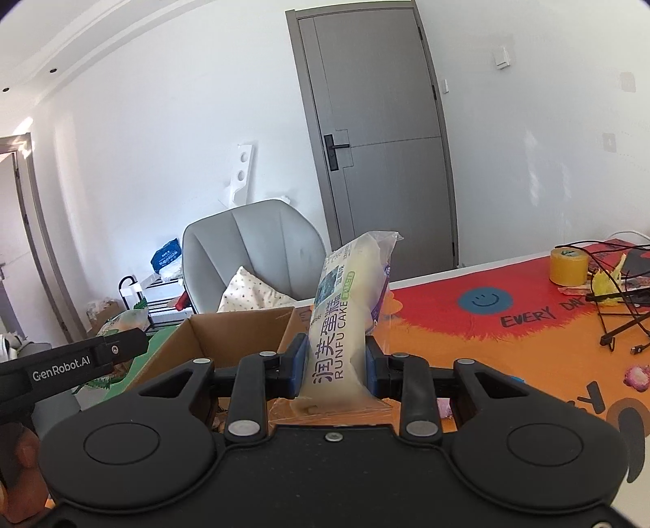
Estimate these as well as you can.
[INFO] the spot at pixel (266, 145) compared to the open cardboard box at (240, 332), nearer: open cardboard box at (240, 332)
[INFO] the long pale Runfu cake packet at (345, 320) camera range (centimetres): 12.6
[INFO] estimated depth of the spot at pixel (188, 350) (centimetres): 33.8
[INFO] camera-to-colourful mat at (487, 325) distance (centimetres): 38.7
